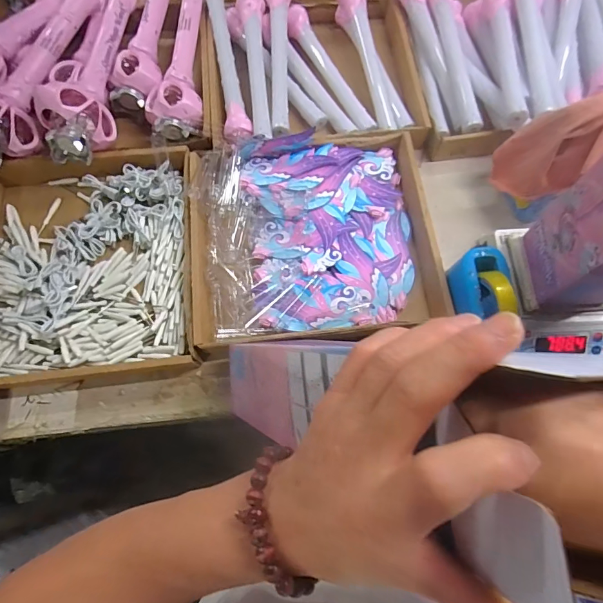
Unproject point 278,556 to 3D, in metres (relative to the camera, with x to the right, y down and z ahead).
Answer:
(-0.011, 0.123, 0.191)

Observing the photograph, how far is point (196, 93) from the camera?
2.329ft

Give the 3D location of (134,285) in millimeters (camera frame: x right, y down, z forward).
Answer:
(-270, -26, 645)

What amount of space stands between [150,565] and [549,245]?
0.567 m

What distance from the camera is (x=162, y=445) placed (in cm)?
94.7

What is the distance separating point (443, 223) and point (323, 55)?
1.337 ft

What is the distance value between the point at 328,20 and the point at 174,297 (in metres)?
0.668

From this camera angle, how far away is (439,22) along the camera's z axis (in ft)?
2.511

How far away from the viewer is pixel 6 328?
1.970 feet

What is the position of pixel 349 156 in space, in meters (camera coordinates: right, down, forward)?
(0.083, -0.253, 0.692)

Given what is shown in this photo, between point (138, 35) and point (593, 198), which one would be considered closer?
point (593, 198)

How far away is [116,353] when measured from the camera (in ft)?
1.943

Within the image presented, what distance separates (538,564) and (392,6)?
0.980m

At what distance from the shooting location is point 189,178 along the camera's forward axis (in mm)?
675

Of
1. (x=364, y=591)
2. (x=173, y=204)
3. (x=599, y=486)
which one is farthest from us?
(x=173, y=204)

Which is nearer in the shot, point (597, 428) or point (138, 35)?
point (597, 428)

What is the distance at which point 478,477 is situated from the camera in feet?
0.412

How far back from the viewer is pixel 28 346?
60.0 centimetres

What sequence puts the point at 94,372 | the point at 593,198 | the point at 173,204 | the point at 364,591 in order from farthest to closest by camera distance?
the point at 173,204
the point at 94,372
the point at 593,198
the point at 364,591

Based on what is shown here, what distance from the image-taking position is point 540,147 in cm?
56.9

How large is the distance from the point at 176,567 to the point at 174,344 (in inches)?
16.67

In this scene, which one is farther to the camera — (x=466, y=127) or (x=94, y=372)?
(x=466, y=127)

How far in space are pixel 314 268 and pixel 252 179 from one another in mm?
192
